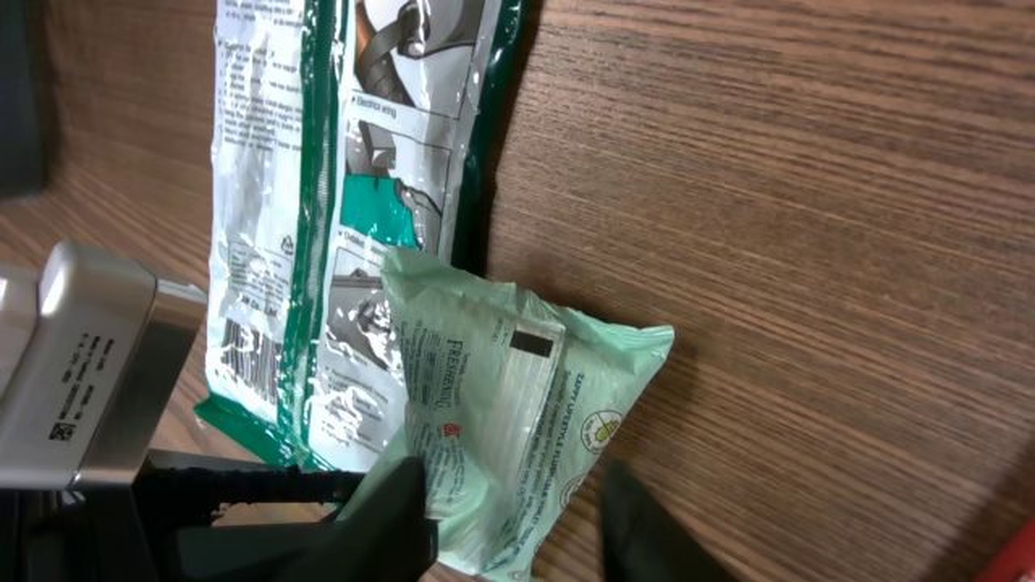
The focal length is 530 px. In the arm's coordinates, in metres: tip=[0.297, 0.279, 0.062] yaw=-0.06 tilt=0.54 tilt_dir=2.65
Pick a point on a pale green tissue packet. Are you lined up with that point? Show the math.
Pale green tissue packet: pixel (529, 374)
Where the gripper would land: (595, 397)
Error right in the image: about -0.015 m
Error up in the image: about 0.006 m
Image right, in the arm's axes = (cos(yaw), sin(yaw)) = (cos(-0.06), sin(-0.06)) = (0.998, -0.060)
Image up, in the arm's axes = (-sin(yaw), cos(yaw)) = (0.060, 0.998)
Move = error right * image right + error up * image up = -0.015 * (0.998, -0.060) + 0.006 * (0.060, 0.998) = (-0.015, 0.007) m
Target = tip + move = (0.297, 0.279) + (-0.015, 0.007) = (0.282, 0.286) m
Length of the move = sqrt((-0.015)^2 + 0.007^2) = 0.017 m
Lined up (within 0.02 m)? 0.017 < 0.02, so yes
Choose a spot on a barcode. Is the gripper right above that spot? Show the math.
Barcode: pixel (253, 350)
Where the gripper would land: (595, 397)
Error right in the image: about -0.167 m
Error up in the image: about -0.021 m, after correcting for the viewing angle (in raw pixels, the point is above the landing spot)
Image right, in the arm's axes = (cos(yaw), sin(yaw)) = (cos(-0.06), sin(-0.06)) = (0.998, -0.060)
Image up, in the arm's axes = (-sin(yaw), cos(yaw)) = (0.060, 0.998)
Move = error right * image right + error up * image up = -0.167 * (0.998, -0.060) + (-0.021) * (0.060, 0.998) = (-0.168, -0.011) m
Target = tip + move = (0.297, 0.279) + (-0.168, -0.011) = (0.129, 0.268) m
Length of the move = sqrt((-0.168)^2 + (-0.011)^2) = 0.168 m
Lined up (within 0.02 m)? 0.168 >= 0.02, so no
